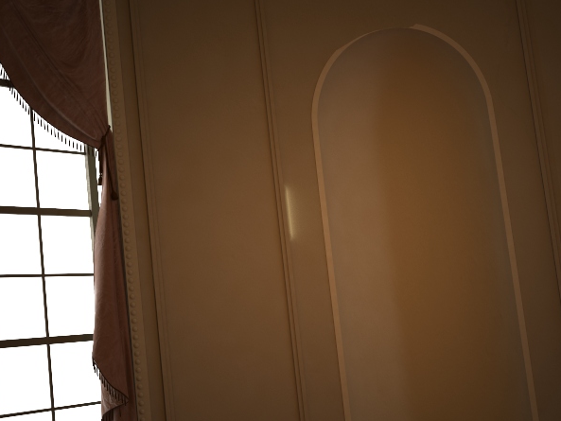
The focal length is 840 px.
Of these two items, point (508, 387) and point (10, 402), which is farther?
point (508, 387)

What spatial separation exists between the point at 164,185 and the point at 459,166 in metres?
1.66

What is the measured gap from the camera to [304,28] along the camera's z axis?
4.50 metres

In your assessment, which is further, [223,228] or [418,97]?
[418,97]

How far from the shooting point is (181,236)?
4.17 metres

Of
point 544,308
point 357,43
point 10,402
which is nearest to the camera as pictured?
point 10,402

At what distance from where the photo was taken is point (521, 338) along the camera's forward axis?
13.7 ft

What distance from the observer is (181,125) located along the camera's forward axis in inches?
169

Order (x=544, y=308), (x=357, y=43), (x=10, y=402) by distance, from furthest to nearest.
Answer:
(x=357, y=43) > (x=544, y=308) > (x=10, y=402)

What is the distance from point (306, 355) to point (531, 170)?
149cm

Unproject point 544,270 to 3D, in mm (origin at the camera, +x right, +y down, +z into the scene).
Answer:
(1339, 302, 4195)

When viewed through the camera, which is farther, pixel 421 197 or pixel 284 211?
pixel 421 197

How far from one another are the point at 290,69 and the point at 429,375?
184 cm

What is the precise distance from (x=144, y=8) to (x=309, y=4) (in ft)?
2.86

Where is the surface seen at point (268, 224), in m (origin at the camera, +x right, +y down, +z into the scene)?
(-0.06, 0.07, 4.29)

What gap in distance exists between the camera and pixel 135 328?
157 inches

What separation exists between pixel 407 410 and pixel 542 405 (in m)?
0.79

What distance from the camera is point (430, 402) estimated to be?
4.62 m

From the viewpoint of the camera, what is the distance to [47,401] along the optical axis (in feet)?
12.9

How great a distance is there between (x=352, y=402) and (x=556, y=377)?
104 centimetres

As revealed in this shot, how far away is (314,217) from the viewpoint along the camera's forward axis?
432cm

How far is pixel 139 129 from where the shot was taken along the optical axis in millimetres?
4213

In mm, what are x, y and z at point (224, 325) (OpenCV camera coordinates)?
(-275, 572, 4147)
